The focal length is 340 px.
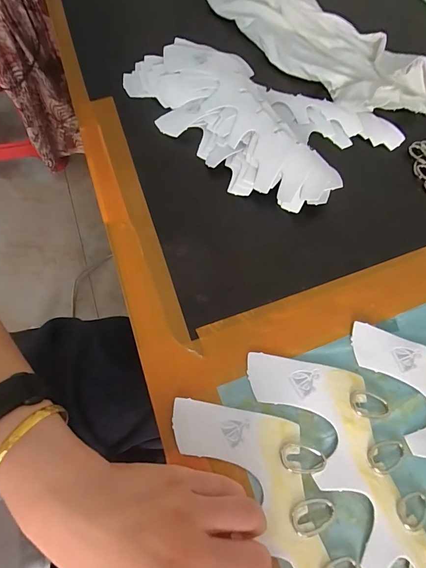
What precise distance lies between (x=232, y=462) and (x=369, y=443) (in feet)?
0.35

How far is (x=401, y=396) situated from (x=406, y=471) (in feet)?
0.18

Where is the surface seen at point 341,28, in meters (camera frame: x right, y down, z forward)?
(0.184, -0.366, 0.475)

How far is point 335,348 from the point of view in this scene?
304 mm

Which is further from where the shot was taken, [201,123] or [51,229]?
[51,229]

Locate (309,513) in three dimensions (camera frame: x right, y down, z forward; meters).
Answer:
(0.068, 0.162, 0.255)

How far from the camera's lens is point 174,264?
0.32 m

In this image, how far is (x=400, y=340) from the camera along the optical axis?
30.7cm

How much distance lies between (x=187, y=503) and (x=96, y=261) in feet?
3.05

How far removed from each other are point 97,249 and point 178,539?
0.96m

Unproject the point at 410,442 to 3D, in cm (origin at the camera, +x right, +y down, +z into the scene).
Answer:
(15.3, 12.3, 27.8)

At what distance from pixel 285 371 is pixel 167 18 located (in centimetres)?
77.8

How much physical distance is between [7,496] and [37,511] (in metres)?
0.02

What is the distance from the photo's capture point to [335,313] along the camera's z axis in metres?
0.32

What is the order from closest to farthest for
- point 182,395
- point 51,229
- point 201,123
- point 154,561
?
point 154,561 → point 182,395 → point 201,123 → point 51,229

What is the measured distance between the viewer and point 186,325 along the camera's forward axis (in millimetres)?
300

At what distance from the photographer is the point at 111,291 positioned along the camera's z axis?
41.21 inches

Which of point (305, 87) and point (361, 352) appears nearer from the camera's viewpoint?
point (361, 352)

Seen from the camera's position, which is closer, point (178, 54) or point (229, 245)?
point (229, 245)

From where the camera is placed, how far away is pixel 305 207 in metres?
0.35

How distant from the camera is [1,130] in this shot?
123.6 cm

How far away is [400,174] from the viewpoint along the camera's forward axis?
1.301ft

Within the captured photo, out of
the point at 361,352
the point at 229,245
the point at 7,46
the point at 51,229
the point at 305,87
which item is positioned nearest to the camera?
the point at 361,352
